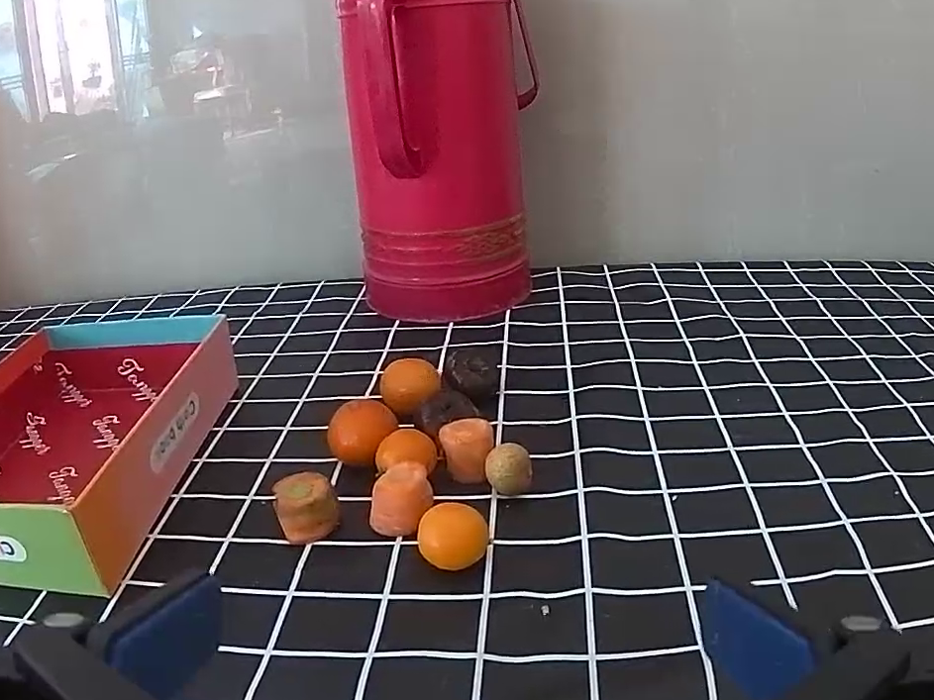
Operator: In the wrist camera's frame, what's the left/right, up/down and forward/back translation from the orange at pixel [452, 535] to the box at pixel [39, 481]?
Robot: 265 mm to the left, then 9 mm up, then 89 mm forward
Operator: Is the orange at pixel [452, 535] narrow enough for the fingers, given they open to 20 mm? (Y/N)
Robot: N
